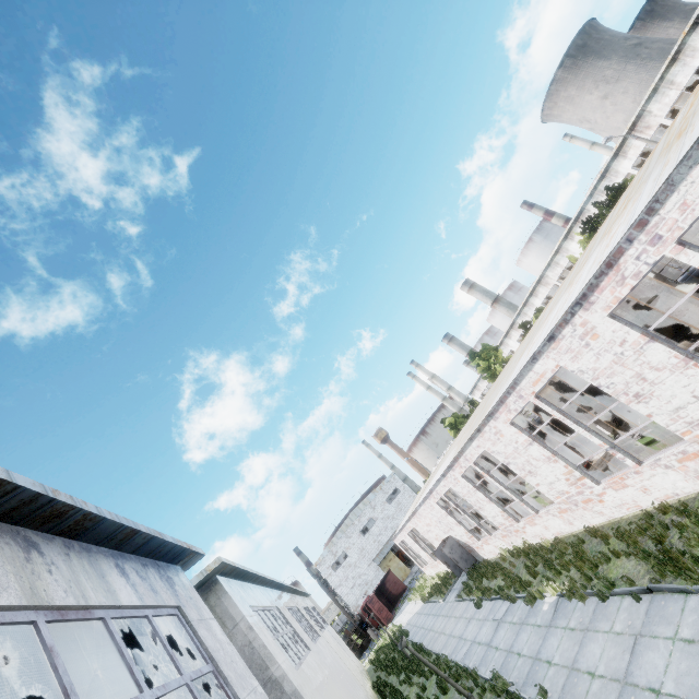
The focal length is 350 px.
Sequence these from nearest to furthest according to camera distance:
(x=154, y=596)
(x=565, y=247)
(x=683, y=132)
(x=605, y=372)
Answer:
(x=154, y=596), (x=683, y=132), (x=605, y=372), (x=565, y=247)

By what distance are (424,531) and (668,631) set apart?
22381mm

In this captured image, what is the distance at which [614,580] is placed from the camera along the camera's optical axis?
9445 mm

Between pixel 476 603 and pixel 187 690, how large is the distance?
17.1 meters

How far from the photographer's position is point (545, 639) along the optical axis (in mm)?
10430

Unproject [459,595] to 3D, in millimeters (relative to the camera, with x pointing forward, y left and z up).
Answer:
(21344, -6703, -15041)

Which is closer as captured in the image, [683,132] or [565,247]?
[683,132]

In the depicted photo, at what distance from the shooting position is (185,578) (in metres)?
7.13

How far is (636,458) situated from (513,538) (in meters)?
10.2

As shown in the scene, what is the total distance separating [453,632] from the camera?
18.0 m

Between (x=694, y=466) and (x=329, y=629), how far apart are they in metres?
30.9

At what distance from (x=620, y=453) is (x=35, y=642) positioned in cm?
1242

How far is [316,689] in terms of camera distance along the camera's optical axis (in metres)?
9.76

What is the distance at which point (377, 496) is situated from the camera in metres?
58.0

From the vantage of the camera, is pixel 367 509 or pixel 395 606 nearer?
pixel 395 606

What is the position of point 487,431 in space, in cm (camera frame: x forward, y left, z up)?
(1368, -541, -323)

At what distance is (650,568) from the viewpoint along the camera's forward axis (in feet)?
28.0

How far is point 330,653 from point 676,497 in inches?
700

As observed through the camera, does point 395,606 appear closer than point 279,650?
No

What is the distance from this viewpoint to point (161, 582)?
5895 mm

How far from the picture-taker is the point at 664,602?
294 inches

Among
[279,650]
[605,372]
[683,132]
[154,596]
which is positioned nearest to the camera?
[154,596]

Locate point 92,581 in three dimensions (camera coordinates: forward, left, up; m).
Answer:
(4.14, 3.05, -2.75)
